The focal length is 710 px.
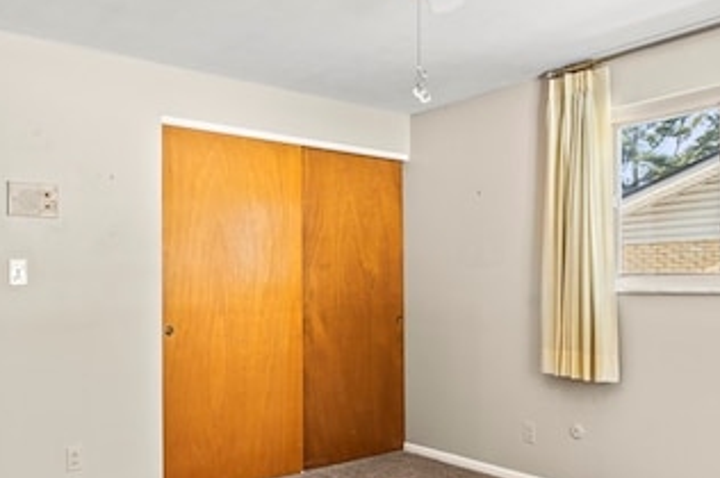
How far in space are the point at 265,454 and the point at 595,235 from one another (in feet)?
7.34

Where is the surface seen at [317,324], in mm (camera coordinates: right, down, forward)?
(-272, 557, 4452)

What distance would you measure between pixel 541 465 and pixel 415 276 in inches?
59.2

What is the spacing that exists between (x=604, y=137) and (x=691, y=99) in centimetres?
42

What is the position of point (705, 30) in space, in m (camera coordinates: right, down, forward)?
(1.57, -0.93, 3.40)

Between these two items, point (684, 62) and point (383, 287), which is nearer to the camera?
point (684, 62)

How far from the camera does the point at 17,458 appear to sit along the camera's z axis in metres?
3.16

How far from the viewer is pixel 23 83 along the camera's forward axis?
337 cm

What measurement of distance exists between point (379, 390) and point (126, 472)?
1808mm

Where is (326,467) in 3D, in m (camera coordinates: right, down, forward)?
(-0.21, 1.46, 4.35)

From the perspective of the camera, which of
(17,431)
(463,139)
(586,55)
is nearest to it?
(17,431)

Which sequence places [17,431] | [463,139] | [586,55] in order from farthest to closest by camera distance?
[463,139], [586,55], [17,431]

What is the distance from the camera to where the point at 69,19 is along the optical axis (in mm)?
3178

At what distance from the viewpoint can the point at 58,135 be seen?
345 centimetres

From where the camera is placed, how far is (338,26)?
3.27 metres

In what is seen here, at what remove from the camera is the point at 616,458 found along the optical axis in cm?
359

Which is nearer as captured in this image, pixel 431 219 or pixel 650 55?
pixel 650 55

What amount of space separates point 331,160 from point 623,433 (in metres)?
2.37

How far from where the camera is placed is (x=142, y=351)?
363 centimetres

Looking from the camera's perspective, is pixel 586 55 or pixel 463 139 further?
pixel 463 139

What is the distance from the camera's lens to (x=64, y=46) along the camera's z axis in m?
3.51

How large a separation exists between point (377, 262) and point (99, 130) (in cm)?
199

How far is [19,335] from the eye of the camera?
324 centimetres
